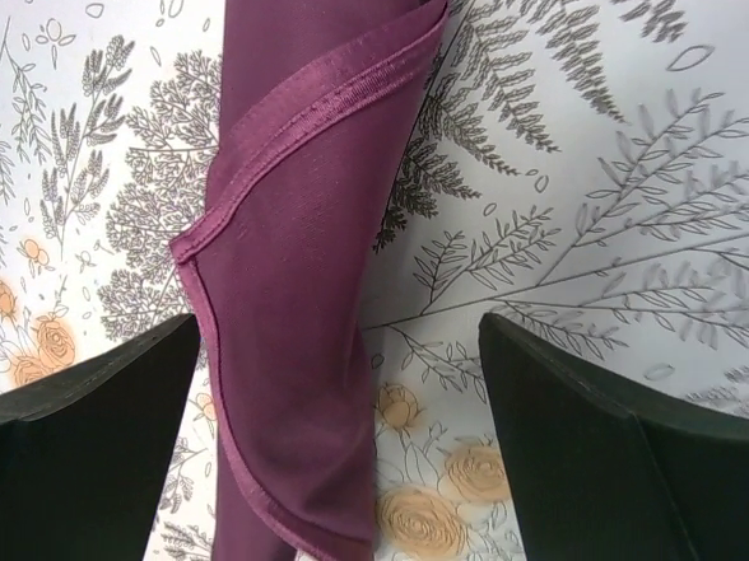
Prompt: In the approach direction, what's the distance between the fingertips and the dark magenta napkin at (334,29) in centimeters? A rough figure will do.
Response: 4 centimeters.

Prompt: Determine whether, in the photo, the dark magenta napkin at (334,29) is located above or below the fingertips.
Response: Above.

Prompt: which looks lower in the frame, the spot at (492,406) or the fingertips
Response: The spot at (492,406).

